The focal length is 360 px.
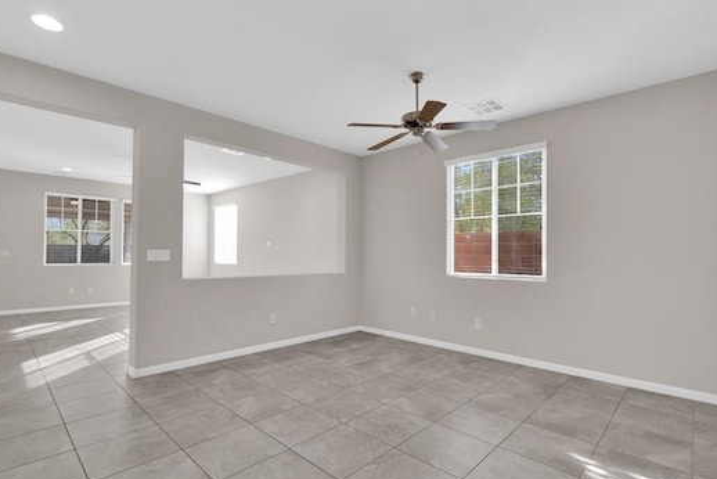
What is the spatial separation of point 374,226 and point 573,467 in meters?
4.31

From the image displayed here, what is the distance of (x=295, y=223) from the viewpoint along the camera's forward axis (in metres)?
7.83

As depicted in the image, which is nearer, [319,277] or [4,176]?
[319,277]

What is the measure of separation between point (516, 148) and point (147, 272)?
4371 millimetres

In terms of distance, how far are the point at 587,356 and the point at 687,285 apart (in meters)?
1.12

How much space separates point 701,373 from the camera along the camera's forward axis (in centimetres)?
313

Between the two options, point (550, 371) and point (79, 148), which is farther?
point (79, 148)

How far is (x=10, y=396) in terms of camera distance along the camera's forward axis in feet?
10.7

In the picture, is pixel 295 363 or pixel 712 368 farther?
pixel 295 363

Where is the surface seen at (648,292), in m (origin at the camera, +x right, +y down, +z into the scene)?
(2.79, 0.52, 3.41)

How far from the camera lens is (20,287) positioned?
7.59m

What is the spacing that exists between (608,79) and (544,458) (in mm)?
3302

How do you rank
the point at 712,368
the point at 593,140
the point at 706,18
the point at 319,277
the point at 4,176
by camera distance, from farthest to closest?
1. the point at 4,176
2. the point at 319,277
3. the point at 593,140
4. the point at 712,368
5. the point at 706,18

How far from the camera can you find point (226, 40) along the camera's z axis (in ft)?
9.61

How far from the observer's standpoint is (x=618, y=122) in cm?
365

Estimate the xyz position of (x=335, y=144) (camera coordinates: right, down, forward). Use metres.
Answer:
(-0.34, -1.43, 5.57)

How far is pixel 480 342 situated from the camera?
4.60m

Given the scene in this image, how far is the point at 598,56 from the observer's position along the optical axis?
9.85ft

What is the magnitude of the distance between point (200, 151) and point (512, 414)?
5918mm

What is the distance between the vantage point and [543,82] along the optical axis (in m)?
3.46

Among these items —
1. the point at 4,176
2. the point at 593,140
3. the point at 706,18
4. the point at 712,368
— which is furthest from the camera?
the point at 4,176

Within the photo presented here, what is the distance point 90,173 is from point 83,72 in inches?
214

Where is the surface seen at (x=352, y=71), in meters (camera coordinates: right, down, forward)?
(-0.05, -1.52, 3.36)
